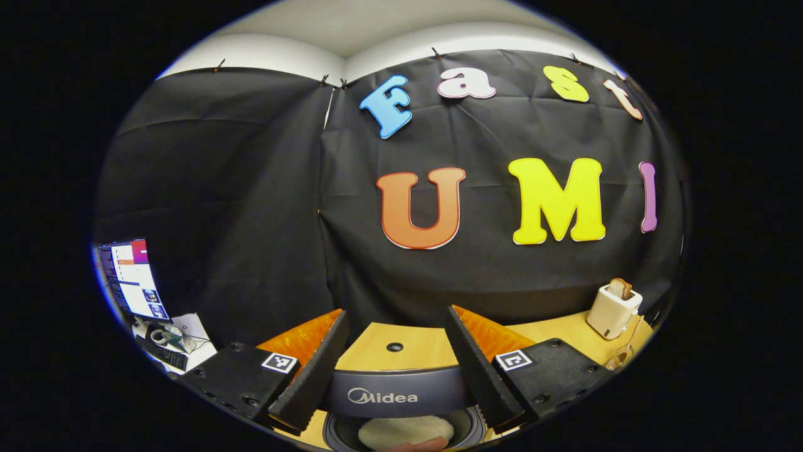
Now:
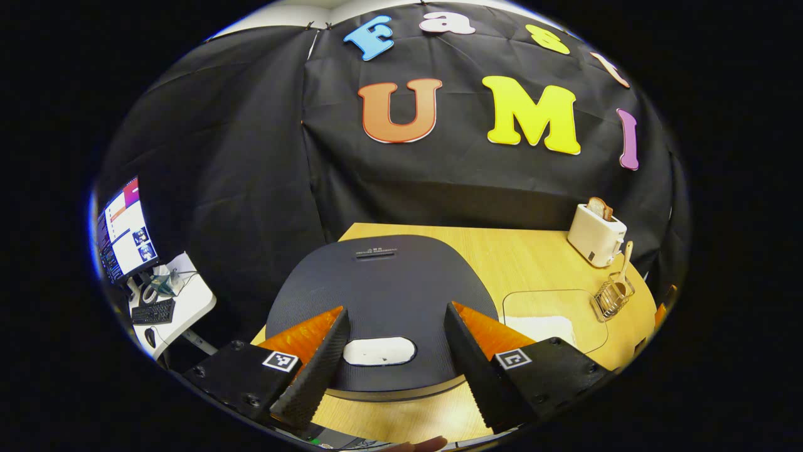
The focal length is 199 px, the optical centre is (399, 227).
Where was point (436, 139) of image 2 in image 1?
[460, 243]
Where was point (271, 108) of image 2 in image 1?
[287, 191]
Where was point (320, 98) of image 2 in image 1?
[337, 185]
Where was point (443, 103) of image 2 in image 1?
[467, 199]
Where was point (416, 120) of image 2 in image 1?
[439, 223]
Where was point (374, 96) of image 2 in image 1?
[394, 190]
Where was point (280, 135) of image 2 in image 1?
[295, 223]
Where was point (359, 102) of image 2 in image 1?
[378, 195]
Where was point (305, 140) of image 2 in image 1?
[322, 232]
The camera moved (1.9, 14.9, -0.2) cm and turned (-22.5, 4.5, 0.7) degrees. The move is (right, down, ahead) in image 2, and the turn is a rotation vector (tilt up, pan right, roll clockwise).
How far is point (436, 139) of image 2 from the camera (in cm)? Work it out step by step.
Match in image 1: (460, 243)
Lens distortion: too large to triangulate
Estimated depth ≈ 58.4 cm
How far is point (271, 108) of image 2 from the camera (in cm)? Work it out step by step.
Match in image 1: (287, 191)
Lens distortion: too large to triangulate
Estimated depth ≈ 53.8 cm
